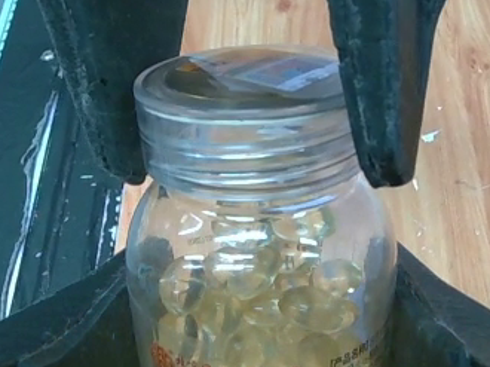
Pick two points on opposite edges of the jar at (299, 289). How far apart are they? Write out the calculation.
Real size ≈ 4.5 cm
Endpoints: (129, 289), (392, 289)
Apparent size = 392 − 129 = 263 px
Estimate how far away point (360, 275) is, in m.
0.094
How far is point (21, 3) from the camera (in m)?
0.497
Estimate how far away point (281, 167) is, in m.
0.082
